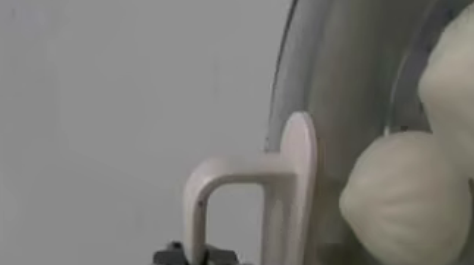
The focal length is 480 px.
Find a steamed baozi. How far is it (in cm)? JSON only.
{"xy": [405, 199], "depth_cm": 23.6}
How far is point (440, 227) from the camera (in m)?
0.23
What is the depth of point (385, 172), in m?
0.25
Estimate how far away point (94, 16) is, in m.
0.51
